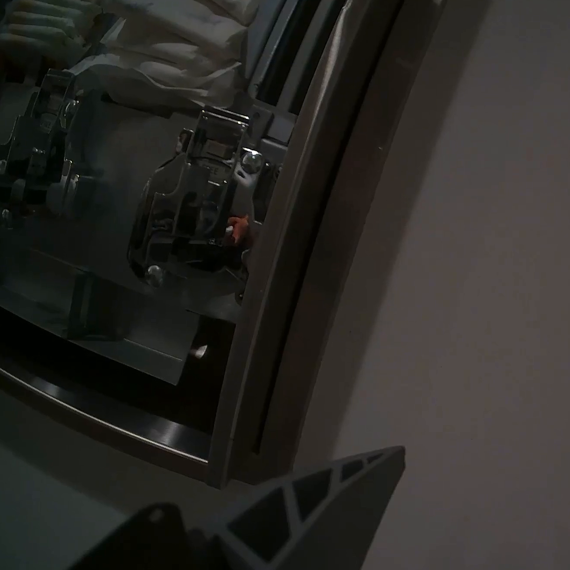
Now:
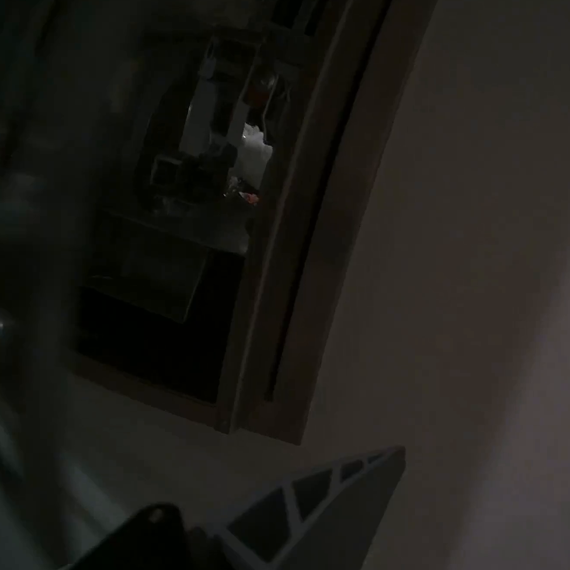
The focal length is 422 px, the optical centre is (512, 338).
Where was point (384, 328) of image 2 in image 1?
[366, 384]
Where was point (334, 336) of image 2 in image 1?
[319, 391]
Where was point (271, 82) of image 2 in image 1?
[258, 162]
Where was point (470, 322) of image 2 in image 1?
[448, 377]
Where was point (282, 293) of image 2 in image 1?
[270, 353]
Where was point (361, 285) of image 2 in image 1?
[344, 343]
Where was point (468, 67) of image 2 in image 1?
[445, 141]
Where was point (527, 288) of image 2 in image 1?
[502, 344]
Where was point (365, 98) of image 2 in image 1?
[348, 170]
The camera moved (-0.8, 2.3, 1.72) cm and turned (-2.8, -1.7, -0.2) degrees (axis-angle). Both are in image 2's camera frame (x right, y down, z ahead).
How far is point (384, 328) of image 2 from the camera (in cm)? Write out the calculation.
Same point in image 1: (366, 384)
Lens distortion: small
Corrected for the turn = (366, 384) rotated by (2.8, 1.7, 0.2) degrees = (380, 362)
Disparity in y = 362 - 328 = 34 px
Pixels from centre = 362 - 338 = 24 px
Depth = (focal length * move down - pixels from centre * move ahead) / disparity = (422 * 2.3 - 24 * 1.72) / 34 = (970.6 - 41.28) / 34 = 929.32 / 34 = 27.3 cm
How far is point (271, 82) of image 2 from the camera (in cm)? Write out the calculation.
Same point in image 1: (258, 162)
Lens distortion: too large to triangulate
Depth by eye: about 18.3 cm
